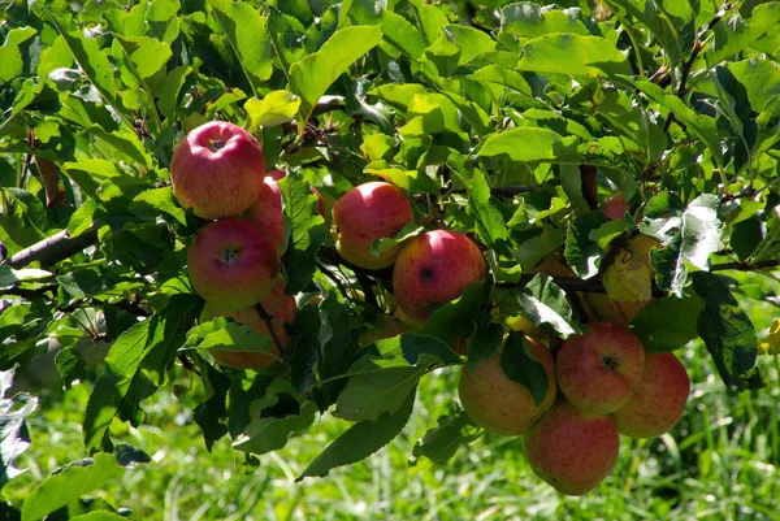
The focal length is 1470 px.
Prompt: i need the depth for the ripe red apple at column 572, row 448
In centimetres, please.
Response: The ripe red apple at column 572, row 448 sits about 115.1 centimetres away.

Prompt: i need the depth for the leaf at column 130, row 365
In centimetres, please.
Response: The leaf at column 130, row 365 sits about 110.1 centimetres away.

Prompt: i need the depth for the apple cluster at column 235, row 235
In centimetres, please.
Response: The apple cluster at column 235, row 235 sits about 106.6 centimetres away.

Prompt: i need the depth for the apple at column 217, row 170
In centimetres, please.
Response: The apple at column 217, row 170 sits about 104.1 centimetres away.

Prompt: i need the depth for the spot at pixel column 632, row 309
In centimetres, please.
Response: The spot at pixel column 632, row 309 sits about 114.4 centimetres away.

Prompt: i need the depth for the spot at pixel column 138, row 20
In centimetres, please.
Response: The spot at pixel column 138, row 20 sits about 114.9 centimetres away.

